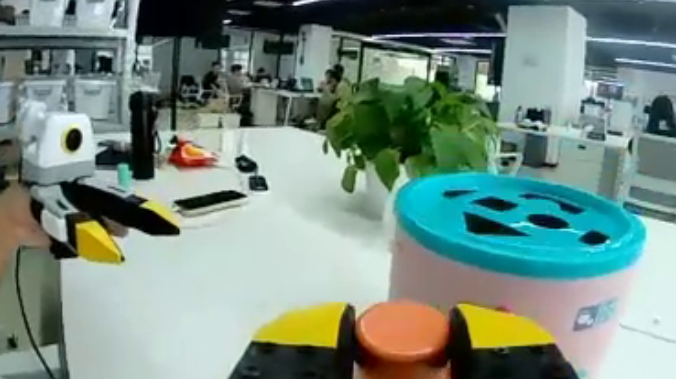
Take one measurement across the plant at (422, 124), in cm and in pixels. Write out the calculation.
Physical size: about 34.9 cm
Edges: (324, 144), (487, 112)
Size in pixels = sqrt((487 - 324)^2 + (144 - 112)^2) = 166 px
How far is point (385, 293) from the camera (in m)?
0.506
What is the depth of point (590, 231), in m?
0.247
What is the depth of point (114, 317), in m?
0.332
